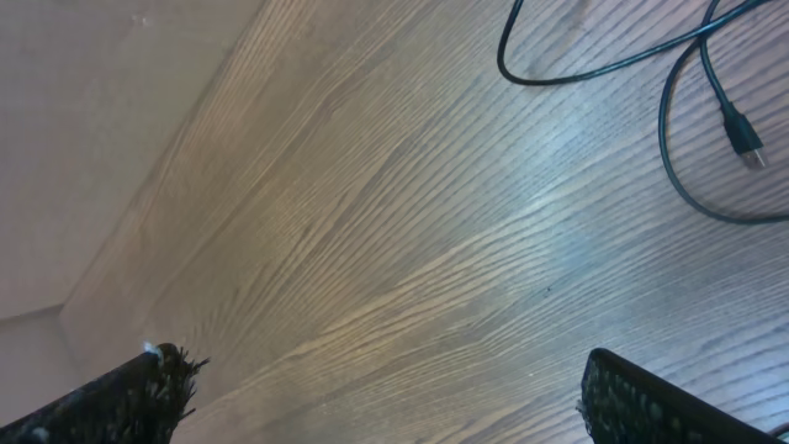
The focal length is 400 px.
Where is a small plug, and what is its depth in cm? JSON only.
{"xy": [746, 142], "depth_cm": 27.7}
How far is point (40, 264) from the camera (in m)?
0.742
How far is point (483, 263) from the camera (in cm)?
39.2
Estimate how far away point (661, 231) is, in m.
0.312
